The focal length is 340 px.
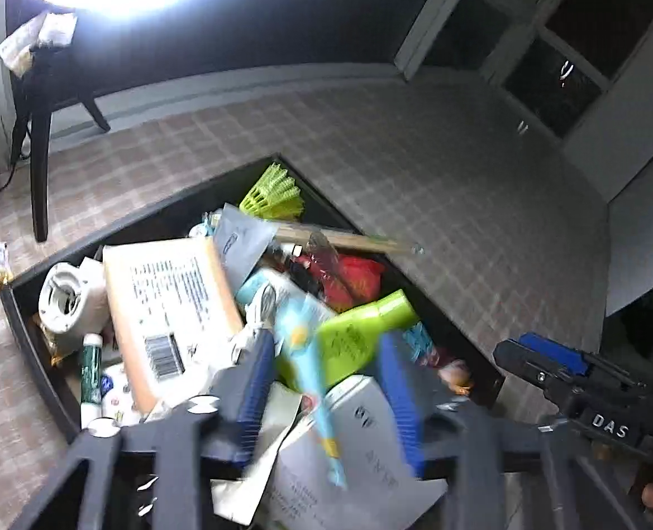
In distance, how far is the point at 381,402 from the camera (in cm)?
21.9

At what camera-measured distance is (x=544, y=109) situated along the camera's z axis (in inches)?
45.10

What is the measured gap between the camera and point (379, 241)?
343mm

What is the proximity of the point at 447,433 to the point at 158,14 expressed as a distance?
517 mm

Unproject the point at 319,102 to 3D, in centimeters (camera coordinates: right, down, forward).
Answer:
(-1.3, -29.0, 56.5)

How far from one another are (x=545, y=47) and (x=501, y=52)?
20.6 cm

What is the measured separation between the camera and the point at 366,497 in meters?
0.195

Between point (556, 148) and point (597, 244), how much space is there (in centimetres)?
57.7

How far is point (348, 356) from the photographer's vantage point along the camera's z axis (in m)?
0.241

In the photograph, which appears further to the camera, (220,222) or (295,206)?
(295,206)

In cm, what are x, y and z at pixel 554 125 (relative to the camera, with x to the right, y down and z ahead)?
(97.9, -58.5, 114.1)

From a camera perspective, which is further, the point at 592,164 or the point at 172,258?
the point at 592,164

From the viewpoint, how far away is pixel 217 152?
406 millimetres

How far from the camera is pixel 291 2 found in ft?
1.476

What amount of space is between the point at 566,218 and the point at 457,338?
2.232 ft

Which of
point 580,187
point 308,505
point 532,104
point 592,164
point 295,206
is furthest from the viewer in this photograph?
point 532,104

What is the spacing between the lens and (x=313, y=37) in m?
0.551

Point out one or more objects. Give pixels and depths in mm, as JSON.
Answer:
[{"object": "checked tabletop", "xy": [475, 182], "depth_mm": 613}]
